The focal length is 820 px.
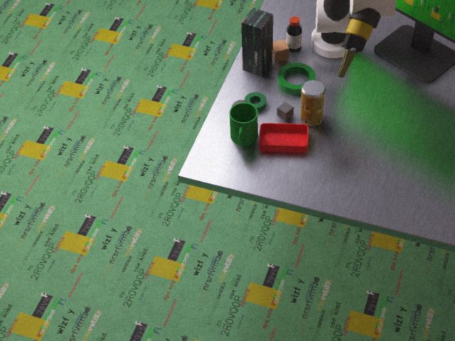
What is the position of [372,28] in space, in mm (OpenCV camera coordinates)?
(378, -372, 2134)

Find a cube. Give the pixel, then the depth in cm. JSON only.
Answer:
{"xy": [280, 51], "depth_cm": 245.0}

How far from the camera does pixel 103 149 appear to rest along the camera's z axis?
3166 millimetres

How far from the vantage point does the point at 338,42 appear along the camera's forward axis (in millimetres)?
2468

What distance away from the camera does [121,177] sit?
10.088 ft

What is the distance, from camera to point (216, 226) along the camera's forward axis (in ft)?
9.563

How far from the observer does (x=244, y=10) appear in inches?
144.27

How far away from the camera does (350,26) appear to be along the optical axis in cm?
213.4

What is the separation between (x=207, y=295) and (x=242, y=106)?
77.2 centimetres

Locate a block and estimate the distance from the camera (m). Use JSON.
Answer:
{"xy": [285, 111], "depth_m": 2.305}

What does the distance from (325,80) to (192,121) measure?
927 millimetres

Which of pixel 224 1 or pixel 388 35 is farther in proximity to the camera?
pixel 224 1

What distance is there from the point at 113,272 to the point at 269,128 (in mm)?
859

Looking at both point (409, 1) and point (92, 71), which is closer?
point (409, 1)

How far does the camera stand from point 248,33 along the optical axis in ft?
7.665

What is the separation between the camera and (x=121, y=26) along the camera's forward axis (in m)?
3.621

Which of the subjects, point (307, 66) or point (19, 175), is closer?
point (307, 66)

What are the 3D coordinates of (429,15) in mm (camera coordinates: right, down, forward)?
(579, -444, 2345)

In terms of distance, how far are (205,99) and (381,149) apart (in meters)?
1.208
